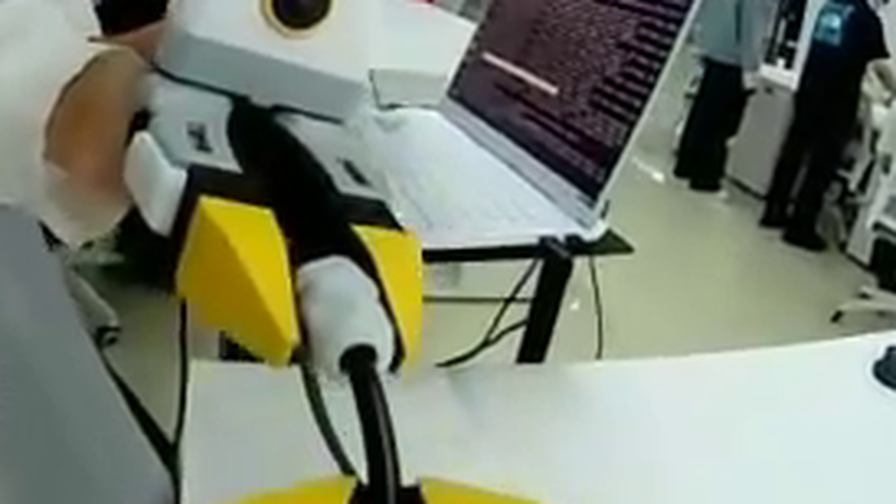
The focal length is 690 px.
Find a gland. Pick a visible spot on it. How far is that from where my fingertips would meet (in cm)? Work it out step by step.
Where the fingertips would meet: at (419, 495), depth ≈ 12.5 cm
Gland: at (341, 319), depth ≈ 14.6 cm
Ahead = object depth - fingertip depth = 14.6 - 12.5 = 2.1 cm
Right of the fingertips ≈ -1.6 cm
Down from the fingertips ≈ -3.2 cm
Distance = sqrt(ahead^2 + right^2 + down^2) = sqrt(2.1^2 + (-1.6)^2 + (-3.2)^2) = 4.1 cm
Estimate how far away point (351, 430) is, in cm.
50.6
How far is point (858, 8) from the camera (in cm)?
281.3
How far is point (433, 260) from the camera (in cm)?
51.8
